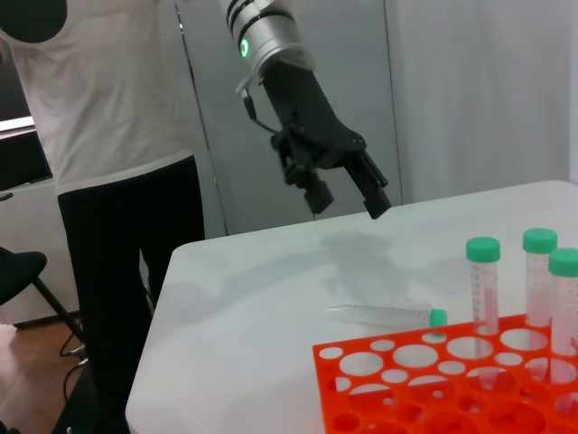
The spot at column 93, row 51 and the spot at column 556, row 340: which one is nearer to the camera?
the spot at column 556, row 340
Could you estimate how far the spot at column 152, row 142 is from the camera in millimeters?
1178 millimetres
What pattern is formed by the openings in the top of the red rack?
The top of the rack is patterned with round holes of differing sizes.
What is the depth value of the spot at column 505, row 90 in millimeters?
1257 millimetres
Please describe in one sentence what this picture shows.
A robotic arm with a dark gripper extends over a white table on which a clear tube with a green cap lies beside a red rack holding similar upright tubes, while a person in a white top and black trousers stands nearby.
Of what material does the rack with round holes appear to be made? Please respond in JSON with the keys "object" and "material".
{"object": "rack with round holes", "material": "plastic"}
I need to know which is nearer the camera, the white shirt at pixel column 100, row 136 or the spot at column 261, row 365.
the spot at column 261, row 365
